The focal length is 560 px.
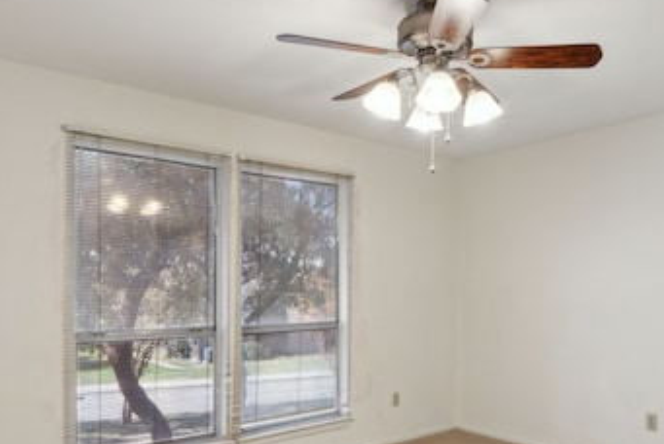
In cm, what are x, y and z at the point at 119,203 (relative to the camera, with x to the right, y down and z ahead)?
(-122, -9, 339)

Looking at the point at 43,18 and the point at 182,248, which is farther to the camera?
the point at 182,248

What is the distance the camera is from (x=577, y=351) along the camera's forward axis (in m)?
4.00

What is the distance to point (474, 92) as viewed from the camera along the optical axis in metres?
2.39

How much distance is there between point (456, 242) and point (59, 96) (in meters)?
3.26

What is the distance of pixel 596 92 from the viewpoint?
3.29 metres

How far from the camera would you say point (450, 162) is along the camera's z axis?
5.10 metres

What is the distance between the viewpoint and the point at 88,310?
10.6 feet

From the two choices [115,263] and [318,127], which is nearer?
[115,263]

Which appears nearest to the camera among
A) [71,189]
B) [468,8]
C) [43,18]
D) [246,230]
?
[468,8]

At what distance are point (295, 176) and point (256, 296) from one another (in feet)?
3.00

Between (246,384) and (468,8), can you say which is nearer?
(468,8)

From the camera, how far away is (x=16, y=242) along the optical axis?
304cm

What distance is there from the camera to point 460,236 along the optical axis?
5.01m

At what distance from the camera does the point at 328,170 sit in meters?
4.22

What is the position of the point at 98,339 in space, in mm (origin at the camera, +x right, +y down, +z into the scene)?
(-1325, 685, 3235)

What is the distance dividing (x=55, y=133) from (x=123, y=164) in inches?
15.1

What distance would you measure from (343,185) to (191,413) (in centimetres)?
199

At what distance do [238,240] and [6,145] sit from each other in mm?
1341

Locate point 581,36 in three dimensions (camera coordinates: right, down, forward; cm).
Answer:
(114, -83, 260)

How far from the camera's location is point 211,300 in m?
3.68

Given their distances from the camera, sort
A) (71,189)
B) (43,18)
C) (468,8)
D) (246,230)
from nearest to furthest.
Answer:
(468,8), (43,18), (71,189), (246,230)

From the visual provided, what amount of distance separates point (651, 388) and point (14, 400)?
12.7 feet
